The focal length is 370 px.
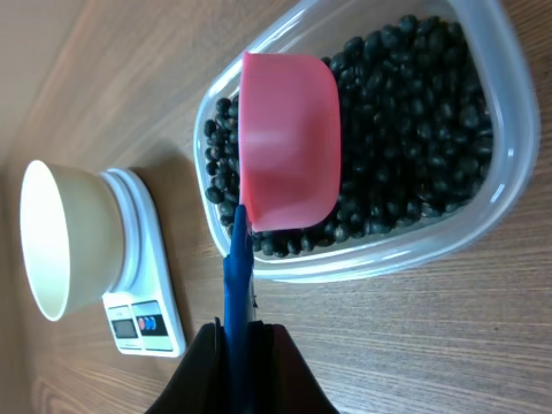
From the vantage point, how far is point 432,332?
212 mm

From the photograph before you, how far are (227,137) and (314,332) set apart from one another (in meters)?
0.153

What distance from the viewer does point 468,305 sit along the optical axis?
0.199 m

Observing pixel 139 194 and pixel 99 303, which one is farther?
pixel 99 303

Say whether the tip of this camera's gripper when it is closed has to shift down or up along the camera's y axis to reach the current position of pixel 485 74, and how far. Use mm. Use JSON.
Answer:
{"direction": "up", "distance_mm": 76}

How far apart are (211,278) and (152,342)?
0.122 meters

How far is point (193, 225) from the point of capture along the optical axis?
0.358 m

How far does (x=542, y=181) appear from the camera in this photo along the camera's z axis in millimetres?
175

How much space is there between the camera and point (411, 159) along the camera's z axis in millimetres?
181

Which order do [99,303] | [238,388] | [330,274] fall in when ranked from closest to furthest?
[238,388] → [330,274] → [99,303]

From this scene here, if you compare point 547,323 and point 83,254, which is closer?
point 547,323

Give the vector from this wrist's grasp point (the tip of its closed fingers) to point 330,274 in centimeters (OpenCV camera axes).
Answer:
(3.2, -0.5, 7.4)

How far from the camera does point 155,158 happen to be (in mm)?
397

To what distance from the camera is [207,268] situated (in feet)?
1.143

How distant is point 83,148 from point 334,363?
46.9 centimetres

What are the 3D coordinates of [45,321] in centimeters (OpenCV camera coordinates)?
(-49.8, 24.8, 76.4)

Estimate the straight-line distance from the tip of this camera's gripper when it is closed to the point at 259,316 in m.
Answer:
0.218

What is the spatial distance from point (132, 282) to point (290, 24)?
0.324m

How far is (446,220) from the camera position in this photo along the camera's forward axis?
0.139 meters

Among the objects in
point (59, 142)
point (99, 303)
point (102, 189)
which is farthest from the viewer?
point (59, 142)

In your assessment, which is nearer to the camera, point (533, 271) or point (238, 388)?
point (238, 388)

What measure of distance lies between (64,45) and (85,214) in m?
0.377

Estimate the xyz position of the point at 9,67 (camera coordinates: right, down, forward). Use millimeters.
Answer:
(-443, -233, 581)

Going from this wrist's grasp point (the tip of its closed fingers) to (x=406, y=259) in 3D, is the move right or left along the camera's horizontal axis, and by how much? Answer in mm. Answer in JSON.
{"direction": "right", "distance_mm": 57}

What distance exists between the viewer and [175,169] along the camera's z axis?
1.221ft

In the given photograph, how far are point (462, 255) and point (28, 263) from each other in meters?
0.450

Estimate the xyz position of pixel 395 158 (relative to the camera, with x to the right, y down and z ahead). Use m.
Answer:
(0.057, -0.024, 0.184)
